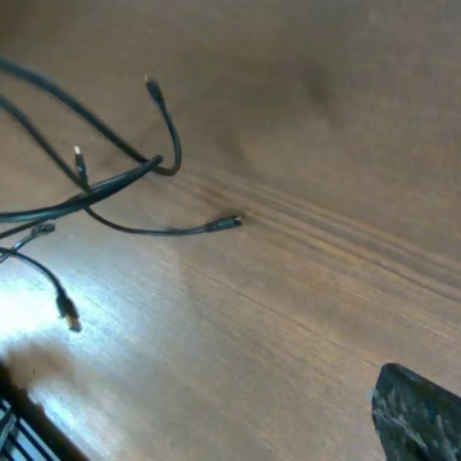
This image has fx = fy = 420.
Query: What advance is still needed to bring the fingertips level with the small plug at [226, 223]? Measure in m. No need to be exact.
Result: about 0.32 metres
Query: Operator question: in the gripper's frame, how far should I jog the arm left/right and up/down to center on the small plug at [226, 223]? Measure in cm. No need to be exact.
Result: right: 5 centimetres, then down: 10 centimetres
